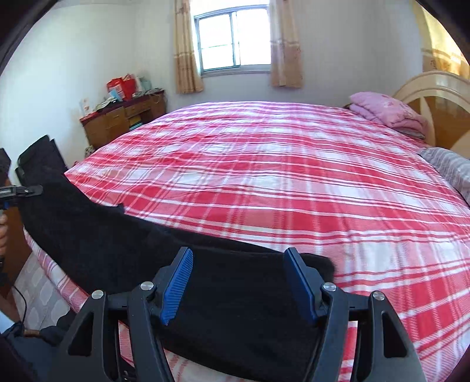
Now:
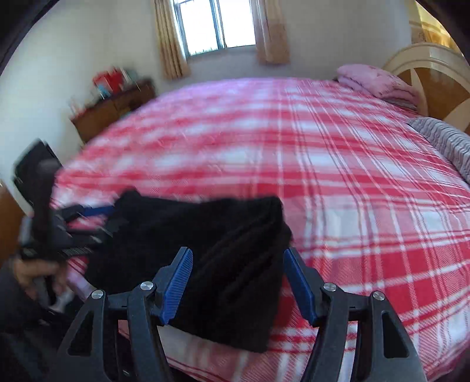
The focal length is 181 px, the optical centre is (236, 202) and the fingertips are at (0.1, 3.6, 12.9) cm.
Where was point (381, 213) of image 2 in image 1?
[407, 245]
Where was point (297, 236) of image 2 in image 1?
[338, 271]
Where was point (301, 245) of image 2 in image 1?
[342, 278]
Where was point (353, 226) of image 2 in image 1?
[386, 260]
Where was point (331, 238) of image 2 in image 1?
[369, 272]
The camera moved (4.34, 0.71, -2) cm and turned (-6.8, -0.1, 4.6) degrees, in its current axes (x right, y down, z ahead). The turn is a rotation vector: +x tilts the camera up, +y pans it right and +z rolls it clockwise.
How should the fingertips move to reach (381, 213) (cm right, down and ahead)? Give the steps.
Match in image 1: (407, 245)
Lens distortion: too large to triangulate
Depth by eye ~ 17.7 cm
Right of the camera ~ 18.5 cm
Down from the camera ~ 1.4 cm
Offset = (right, down, depth) - fingertips = (18.5, 1.4, 17.7) - (0.1, 3.6, 12.9) = (18.4, -2.2, 4.8) cm
If I closed now, would that point be between the fingertips? no
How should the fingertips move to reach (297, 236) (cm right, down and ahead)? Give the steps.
Match in image 1: (338, 271)
Lens distortion: too large to triangulate
Depth by eye ~ 19.4 cm
Right of the camera ~ 6.8 cm
Down from the camera ~ 3.9 cm
Offset = (right, down, depth) - fingertips = (6.8, 3.9, 19.4) - (0.1, 3.6, 12.9) = (6.7, 0.3, 6.5) cm
If I closed now, would that point be between the fingertips? no
